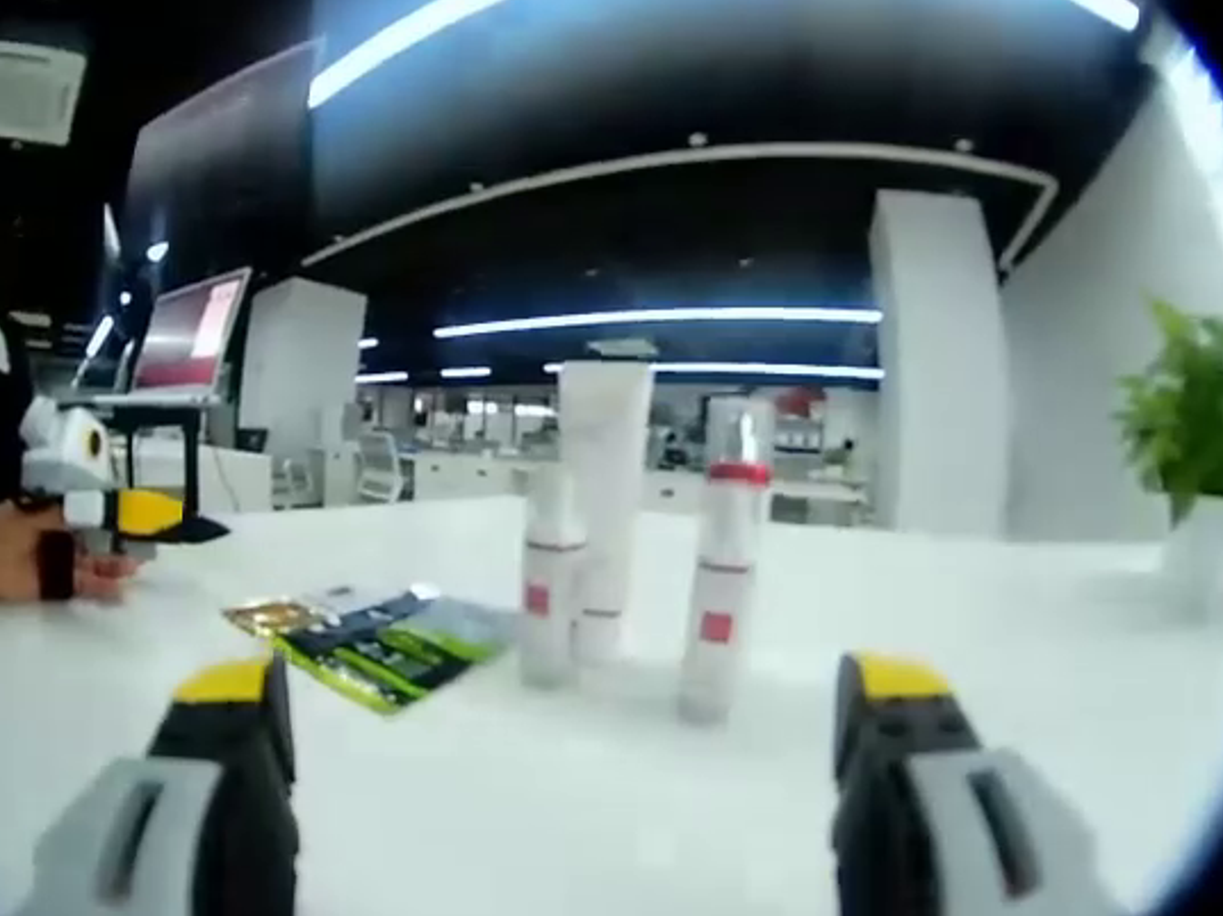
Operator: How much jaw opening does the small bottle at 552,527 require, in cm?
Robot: 3 cm
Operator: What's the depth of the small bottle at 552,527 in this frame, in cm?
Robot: 24 cm
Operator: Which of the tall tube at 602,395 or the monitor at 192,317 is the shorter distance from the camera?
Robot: the tall tube
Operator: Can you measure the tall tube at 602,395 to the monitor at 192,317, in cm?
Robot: 90 cm
